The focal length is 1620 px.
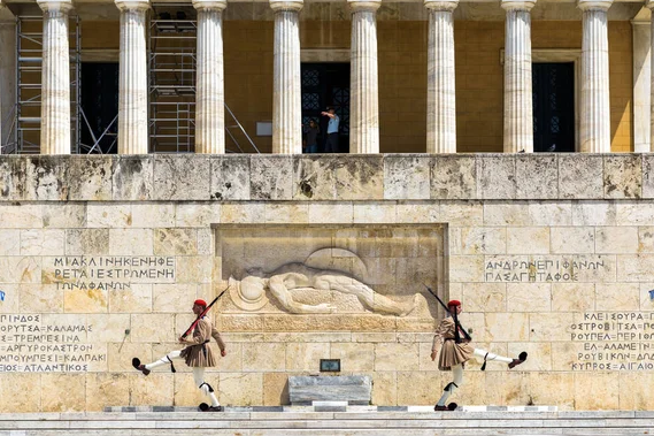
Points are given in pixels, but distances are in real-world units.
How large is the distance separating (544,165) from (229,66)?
40.0ft

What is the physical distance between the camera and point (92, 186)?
3900 centimetres

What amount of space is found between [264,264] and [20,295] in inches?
231

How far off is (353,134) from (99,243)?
804 cm

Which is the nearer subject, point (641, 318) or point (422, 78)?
point (641, 318)

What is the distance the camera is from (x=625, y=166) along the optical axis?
1541 inches

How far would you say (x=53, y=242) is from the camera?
38.7 meters

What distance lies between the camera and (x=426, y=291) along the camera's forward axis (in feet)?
128

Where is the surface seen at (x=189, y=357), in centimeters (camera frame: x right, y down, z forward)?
(-287, 289, 3371)

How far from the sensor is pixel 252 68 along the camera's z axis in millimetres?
47667

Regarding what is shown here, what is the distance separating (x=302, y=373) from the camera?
3843cm

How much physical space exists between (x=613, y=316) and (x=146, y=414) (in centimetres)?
1162

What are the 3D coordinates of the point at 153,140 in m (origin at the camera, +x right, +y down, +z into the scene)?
(-5.00, -2.22, 46.69)

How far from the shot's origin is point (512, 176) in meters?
39.1

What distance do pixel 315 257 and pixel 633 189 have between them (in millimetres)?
7844

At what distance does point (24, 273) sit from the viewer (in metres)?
38.6

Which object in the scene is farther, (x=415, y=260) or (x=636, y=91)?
(x=636, y=91)

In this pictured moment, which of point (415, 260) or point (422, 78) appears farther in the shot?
point (422, 78)

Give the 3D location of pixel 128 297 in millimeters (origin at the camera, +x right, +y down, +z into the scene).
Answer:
(-4710, 1879, 38400)

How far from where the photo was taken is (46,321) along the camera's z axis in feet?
126

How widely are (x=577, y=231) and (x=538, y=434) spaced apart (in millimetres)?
8905
